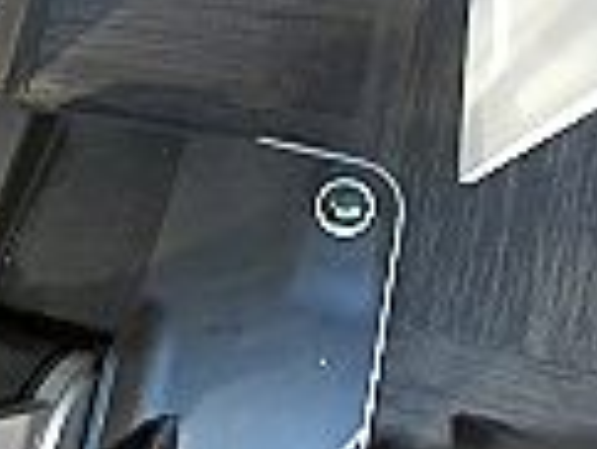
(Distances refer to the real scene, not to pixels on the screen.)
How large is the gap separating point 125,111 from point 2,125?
0.957ft

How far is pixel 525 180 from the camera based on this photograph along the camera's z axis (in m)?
0.727

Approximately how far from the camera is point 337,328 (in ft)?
1.375

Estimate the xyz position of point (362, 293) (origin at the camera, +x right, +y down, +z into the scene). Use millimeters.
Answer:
(61, 67, 426)

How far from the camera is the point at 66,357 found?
1.172 ft

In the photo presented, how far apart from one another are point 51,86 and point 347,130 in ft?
1.808

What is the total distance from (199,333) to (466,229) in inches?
18.98

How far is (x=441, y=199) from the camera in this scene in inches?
28.60

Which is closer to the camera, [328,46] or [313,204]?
[313,204]

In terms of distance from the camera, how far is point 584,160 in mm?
721

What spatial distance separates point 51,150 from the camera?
0.508 metres

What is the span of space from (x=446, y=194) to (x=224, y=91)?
414 millimetres

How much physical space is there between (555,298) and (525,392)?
0.150 m

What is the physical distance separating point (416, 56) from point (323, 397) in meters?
0.589

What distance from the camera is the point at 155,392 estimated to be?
0.403 m

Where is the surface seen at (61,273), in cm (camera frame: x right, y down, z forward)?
(-26.7, 5.6, 45.8)

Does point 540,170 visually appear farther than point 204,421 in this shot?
Yes

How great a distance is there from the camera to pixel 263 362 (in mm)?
412

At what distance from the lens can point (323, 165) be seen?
1.494ft

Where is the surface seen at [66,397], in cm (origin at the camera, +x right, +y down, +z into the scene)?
(-18.9, 14.2, 33.2)

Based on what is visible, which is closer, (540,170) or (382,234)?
(382,234)
